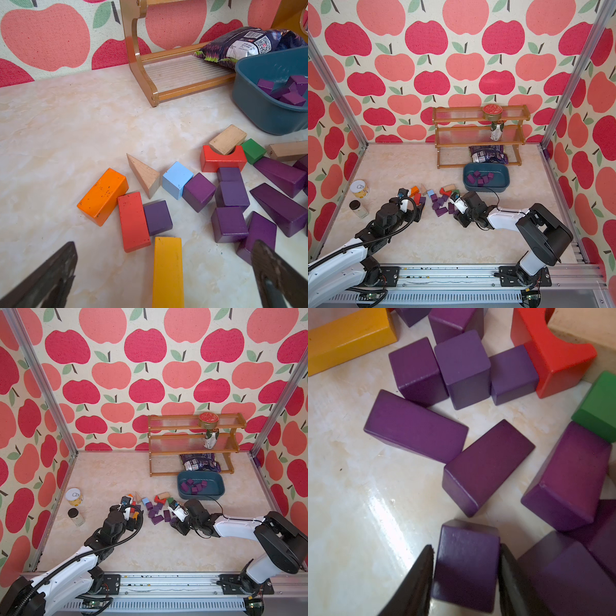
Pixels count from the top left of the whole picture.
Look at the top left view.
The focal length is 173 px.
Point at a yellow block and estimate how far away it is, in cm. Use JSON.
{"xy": [168, 272], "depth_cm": 17.1}
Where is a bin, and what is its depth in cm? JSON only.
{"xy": [291, 117], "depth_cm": 26.1}
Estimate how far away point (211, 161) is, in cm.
24.0
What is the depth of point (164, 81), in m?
0.409
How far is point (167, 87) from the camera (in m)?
0.392
